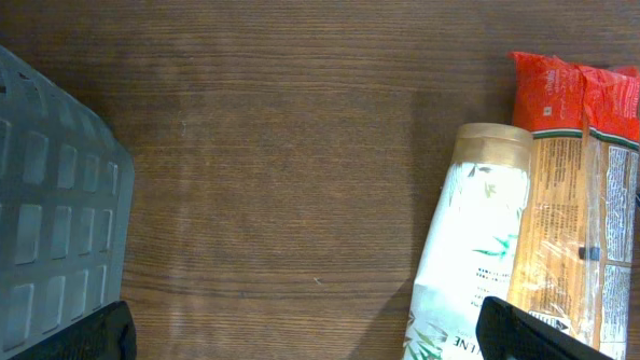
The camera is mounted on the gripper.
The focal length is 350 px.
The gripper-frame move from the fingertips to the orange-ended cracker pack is 18.0 cm right, 2.8 cm up and 16.6 cm forward.
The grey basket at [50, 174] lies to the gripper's left.
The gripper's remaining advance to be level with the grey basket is 8.7 cm.
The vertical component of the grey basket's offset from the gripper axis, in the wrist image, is 0.6 cm up.
